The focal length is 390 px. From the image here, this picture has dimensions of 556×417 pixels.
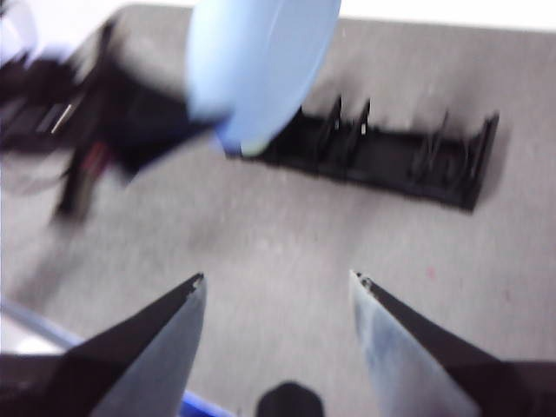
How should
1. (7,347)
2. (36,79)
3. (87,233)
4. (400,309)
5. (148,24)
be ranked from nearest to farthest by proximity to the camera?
1. (400,309)
2. (36,79)
3. (7,347)
4. (87,233)
5. (148,24)

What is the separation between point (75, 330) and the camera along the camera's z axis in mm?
549

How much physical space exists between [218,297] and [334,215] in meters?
0.200

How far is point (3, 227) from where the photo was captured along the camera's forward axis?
680 mm

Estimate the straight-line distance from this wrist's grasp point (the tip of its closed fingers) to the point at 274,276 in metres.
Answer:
0.411

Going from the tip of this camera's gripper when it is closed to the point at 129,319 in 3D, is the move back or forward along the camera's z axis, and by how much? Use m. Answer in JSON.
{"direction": "back", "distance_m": 0.039}

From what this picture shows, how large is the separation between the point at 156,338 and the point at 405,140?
582 mm

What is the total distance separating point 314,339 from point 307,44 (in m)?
0.337

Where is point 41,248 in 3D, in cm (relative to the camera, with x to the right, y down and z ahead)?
(-39.5, 6.8, 63.9)

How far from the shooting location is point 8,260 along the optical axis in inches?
25.12

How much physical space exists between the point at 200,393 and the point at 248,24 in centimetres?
41.2

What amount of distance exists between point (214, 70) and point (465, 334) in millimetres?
396

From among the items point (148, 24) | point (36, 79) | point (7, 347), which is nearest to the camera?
point (36, 79)

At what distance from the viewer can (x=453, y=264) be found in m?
0.501

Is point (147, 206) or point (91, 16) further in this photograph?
point (91, 16)

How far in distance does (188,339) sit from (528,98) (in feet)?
2.246

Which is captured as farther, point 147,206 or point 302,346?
point 147,206

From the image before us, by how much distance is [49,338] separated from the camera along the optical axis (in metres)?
0.552

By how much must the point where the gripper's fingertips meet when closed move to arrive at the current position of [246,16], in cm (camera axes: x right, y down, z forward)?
(-3.3, -18.7, 19.9)

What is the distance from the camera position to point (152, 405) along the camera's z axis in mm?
88

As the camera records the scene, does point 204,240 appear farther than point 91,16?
No

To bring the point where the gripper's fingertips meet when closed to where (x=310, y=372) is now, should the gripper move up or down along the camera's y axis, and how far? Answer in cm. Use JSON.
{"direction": "down", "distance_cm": 16.9}

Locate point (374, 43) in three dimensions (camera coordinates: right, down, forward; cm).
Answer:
(17.3, -31.6, 75.9)

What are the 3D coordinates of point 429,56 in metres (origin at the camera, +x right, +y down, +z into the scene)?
(0.261, -0.274, 0.712)

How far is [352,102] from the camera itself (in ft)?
2.259

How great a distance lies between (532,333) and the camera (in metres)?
0.442

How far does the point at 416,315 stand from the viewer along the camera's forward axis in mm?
103
